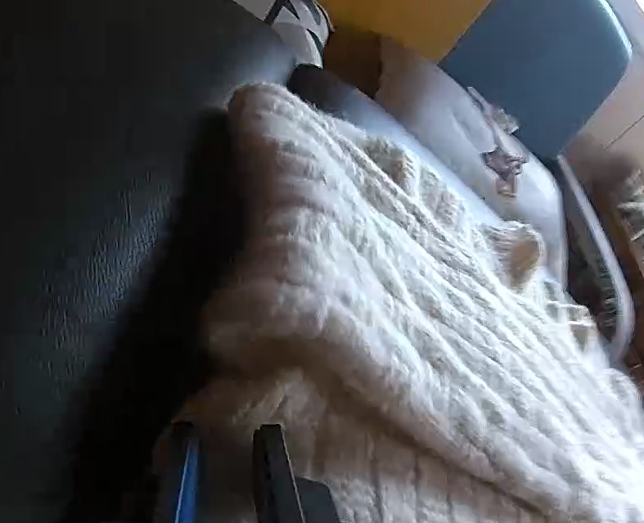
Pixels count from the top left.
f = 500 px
* **pixel (454, 163) z-depth:** 80 centimetres
* **pixel (443, 441) z-depth:** 15 centimetres
* **pixel (597, 98) z-depth:** 100 centimetres
